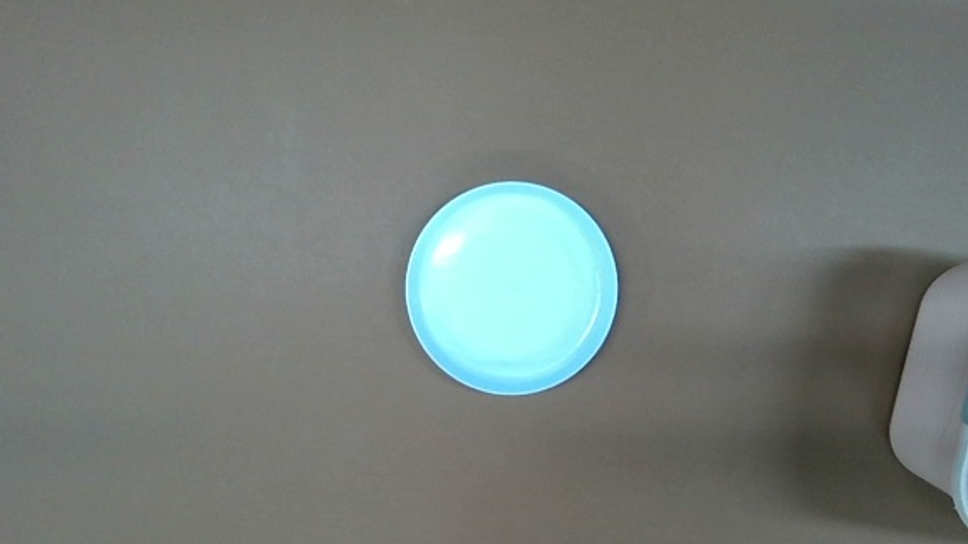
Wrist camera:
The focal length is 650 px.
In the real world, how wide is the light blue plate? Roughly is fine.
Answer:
approx. 185 mm
